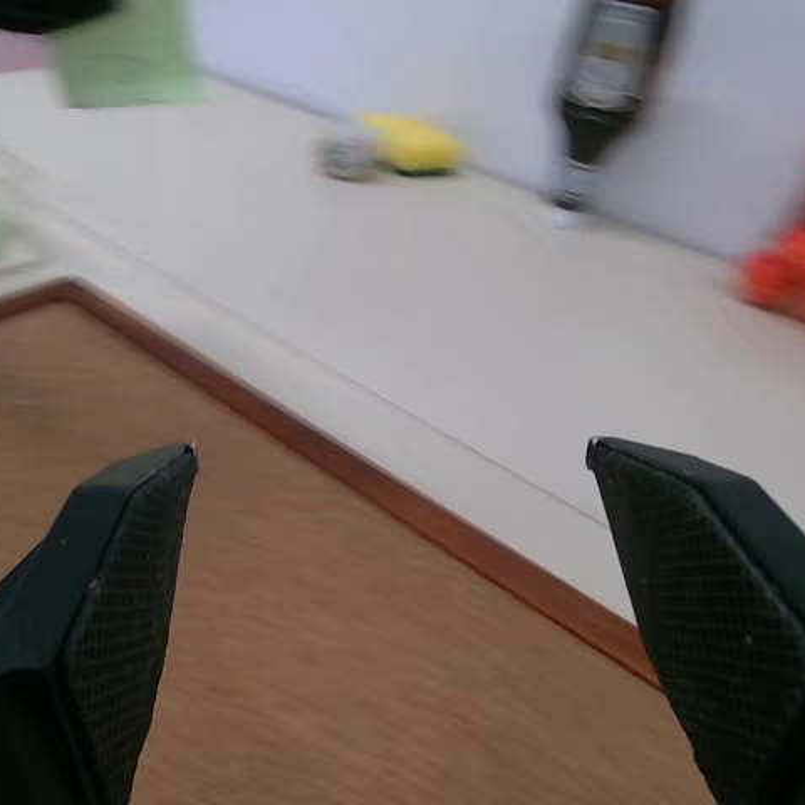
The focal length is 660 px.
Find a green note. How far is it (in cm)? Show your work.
Position in the image: (126, 57)
Edge pixels: (52, 58), (191, 49)
Size in the image = sqrt((191 - 52)^2 + (58 - 49)^2) = 139 px
Real size: about 4.7 cm
Distance = focal length * real size / size in the image = 660 * 4.7 / 139 = 22.3 cm
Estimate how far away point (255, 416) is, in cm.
29.4
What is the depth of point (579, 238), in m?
0.568
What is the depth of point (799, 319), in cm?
49.6
